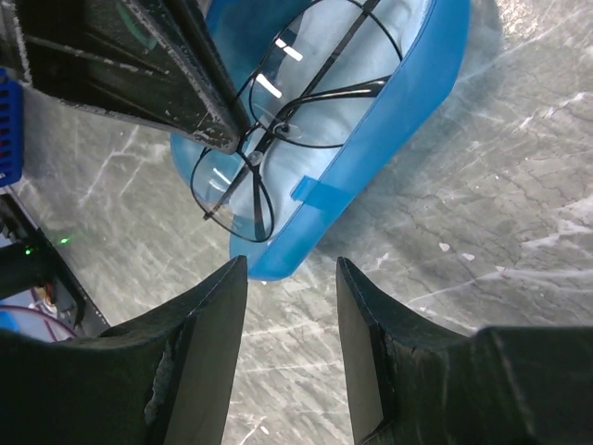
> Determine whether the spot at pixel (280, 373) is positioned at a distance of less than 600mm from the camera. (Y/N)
Y
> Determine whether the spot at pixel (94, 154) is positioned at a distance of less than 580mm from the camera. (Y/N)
Y
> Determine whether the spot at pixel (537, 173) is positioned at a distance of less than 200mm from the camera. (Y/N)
Y
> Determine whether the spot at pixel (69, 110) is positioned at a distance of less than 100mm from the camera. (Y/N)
N
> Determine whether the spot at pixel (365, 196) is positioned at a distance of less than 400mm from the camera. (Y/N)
Y
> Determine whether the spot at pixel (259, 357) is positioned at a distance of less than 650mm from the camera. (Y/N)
Y
